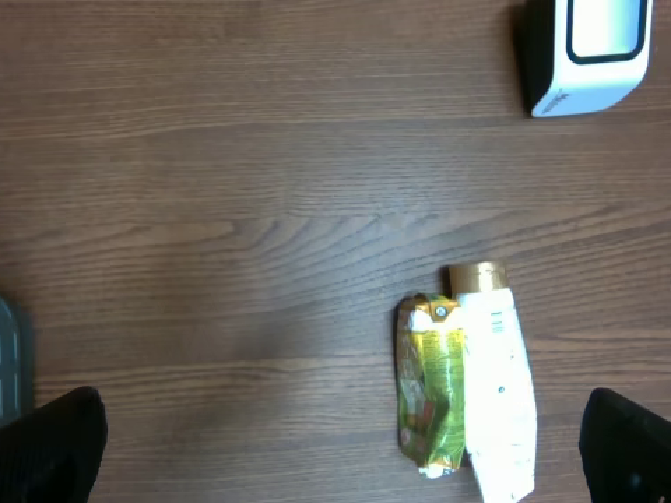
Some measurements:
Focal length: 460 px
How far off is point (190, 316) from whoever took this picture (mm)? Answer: 394 mm.
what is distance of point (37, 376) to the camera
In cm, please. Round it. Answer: 38 cm.
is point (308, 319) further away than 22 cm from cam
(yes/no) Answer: Yes.
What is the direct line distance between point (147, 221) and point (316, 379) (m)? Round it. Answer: 0.20 m.
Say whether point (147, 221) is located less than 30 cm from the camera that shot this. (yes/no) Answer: No.
